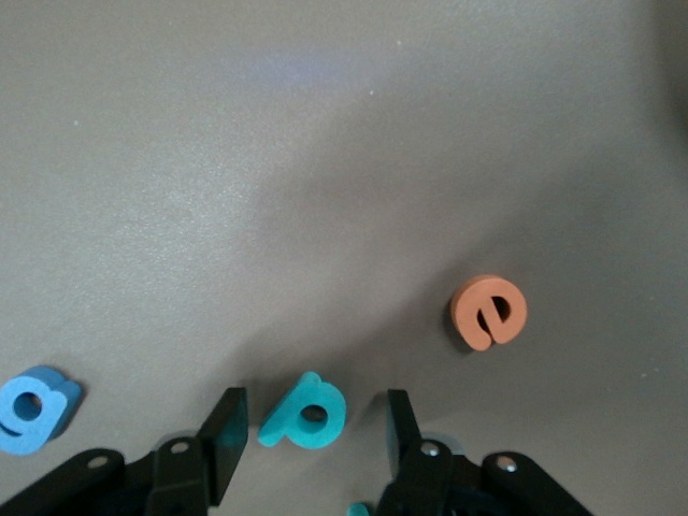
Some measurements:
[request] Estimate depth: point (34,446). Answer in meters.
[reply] About 0.155 m
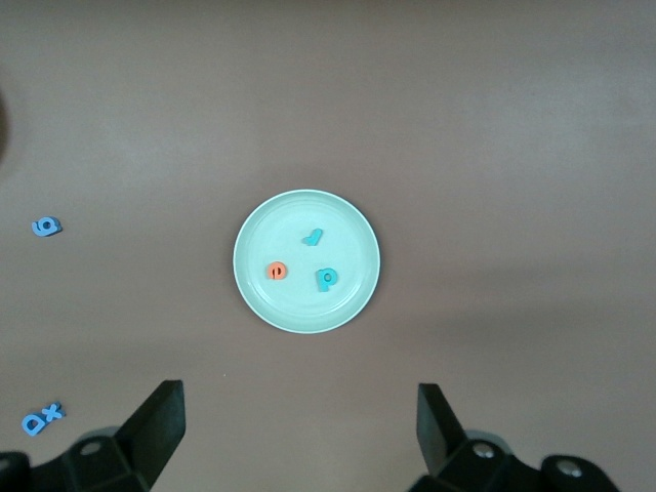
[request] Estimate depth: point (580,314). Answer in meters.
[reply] About 0.573 m
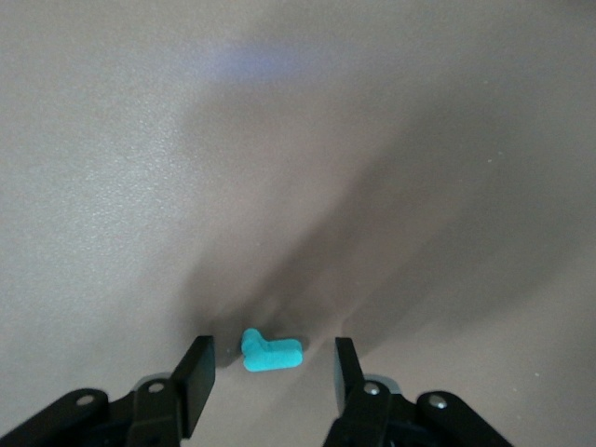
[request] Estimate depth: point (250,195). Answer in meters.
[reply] About 0.143 m
